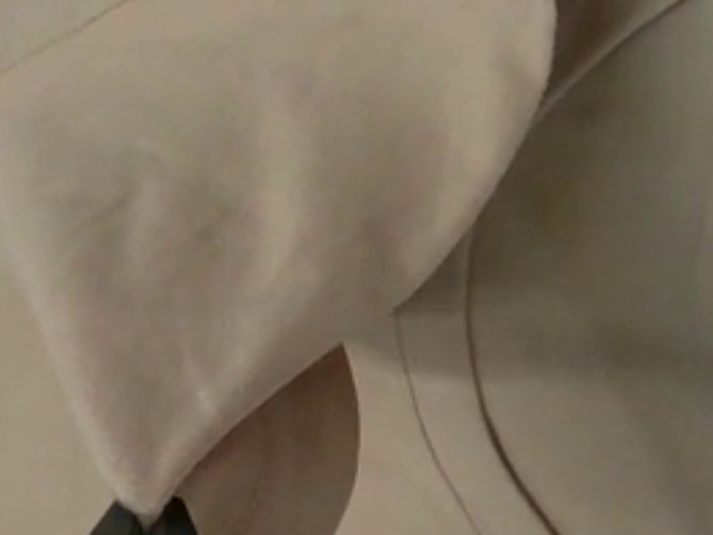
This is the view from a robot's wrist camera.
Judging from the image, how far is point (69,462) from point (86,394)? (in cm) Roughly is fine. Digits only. 21
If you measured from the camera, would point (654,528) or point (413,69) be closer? point (413,69)
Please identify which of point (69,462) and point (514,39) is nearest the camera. point (514,39)
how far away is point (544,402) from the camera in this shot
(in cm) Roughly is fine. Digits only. 25
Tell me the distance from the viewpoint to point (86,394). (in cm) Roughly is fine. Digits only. 15
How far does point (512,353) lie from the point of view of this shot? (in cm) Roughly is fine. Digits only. 25
